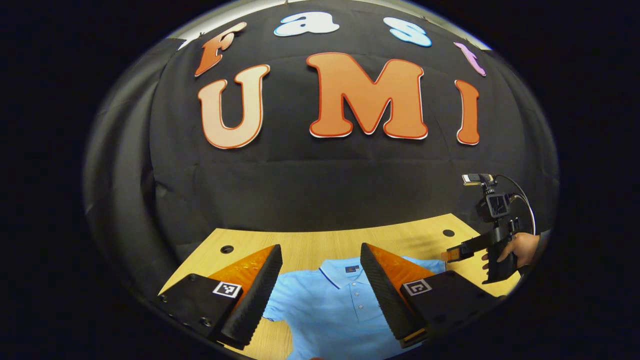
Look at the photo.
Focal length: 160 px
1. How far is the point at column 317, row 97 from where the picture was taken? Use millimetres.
403 mm
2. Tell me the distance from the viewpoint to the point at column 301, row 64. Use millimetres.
363 mm
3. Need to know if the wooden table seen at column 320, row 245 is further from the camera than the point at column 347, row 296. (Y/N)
Y
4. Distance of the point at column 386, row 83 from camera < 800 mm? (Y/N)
Y
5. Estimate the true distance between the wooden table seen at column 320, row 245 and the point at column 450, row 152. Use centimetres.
60.7 cm
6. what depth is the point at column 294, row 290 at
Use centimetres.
31.5 cm
